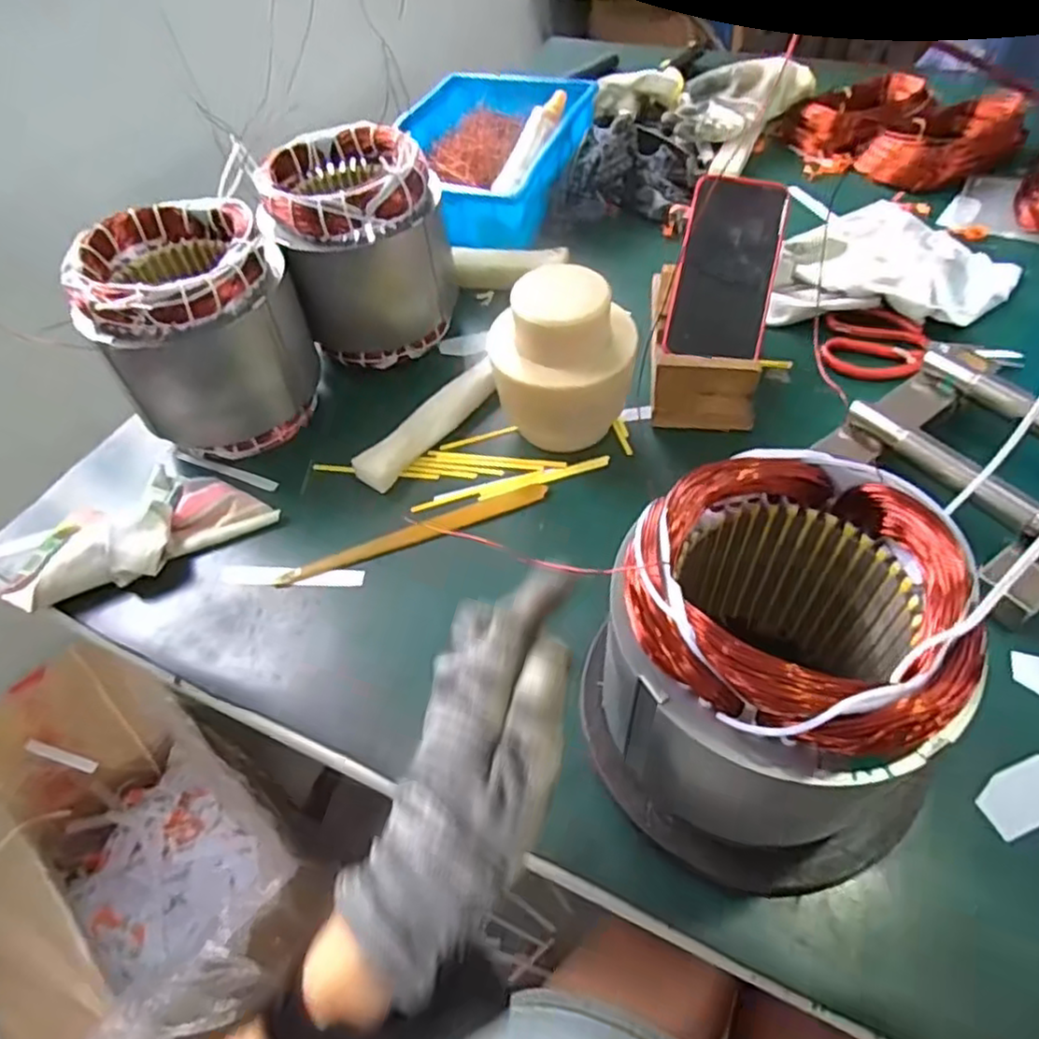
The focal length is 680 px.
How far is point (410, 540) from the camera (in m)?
0.52
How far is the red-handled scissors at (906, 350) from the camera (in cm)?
59.6
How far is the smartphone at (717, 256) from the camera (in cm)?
58.0
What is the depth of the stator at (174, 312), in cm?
56.5
